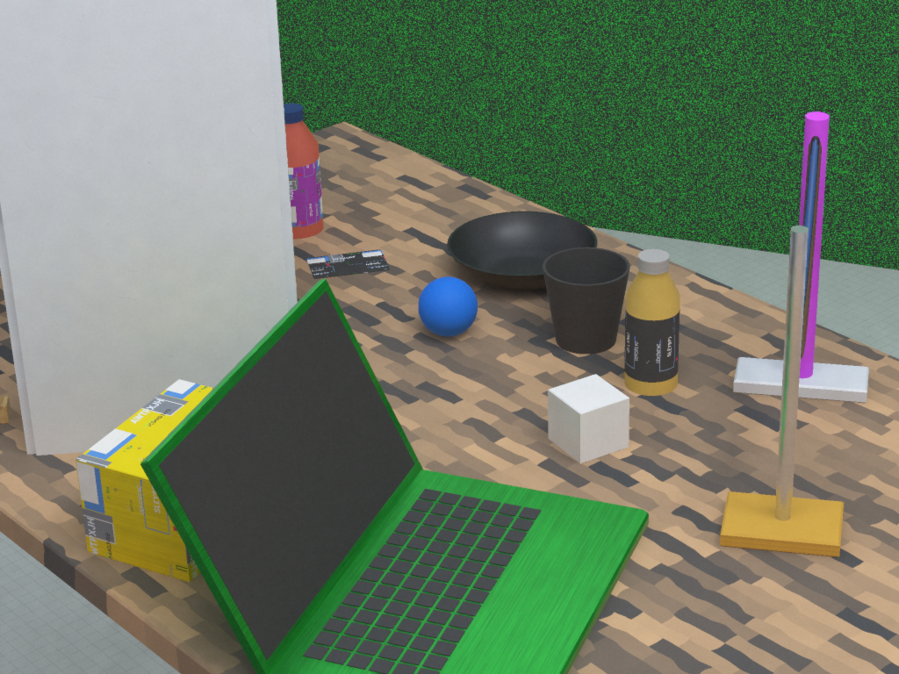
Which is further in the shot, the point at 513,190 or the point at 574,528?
the point at 513,190

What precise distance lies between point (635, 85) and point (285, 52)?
2.689 ft

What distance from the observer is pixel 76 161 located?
71.21 inches

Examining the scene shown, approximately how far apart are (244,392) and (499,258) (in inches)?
25.97

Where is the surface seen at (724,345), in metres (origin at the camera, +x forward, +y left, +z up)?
(2.100, -0.283, -0.009)

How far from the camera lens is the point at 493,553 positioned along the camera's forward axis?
1.755 metres

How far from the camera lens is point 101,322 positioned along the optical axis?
1884mm

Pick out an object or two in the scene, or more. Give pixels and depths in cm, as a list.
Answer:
- bowl [515,247]: 229.9 cm
- block [588,418]: 188.4 cm

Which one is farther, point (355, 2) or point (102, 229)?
point (355, 2)

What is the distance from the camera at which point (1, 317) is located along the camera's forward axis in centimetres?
220.1

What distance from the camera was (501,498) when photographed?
183.2cm

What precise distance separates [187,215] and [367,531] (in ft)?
1.083

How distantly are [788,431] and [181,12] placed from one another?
0.631 m

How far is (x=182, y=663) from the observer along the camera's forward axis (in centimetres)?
167.4

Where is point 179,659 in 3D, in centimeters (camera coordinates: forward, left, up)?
(167.6, 22.1, -26.5)

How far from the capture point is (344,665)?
162.1 centimetres

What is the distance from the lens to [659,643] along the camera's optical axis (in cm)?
165.5

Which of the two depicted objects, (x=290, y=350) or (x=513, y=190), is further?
(x=513, y=190)
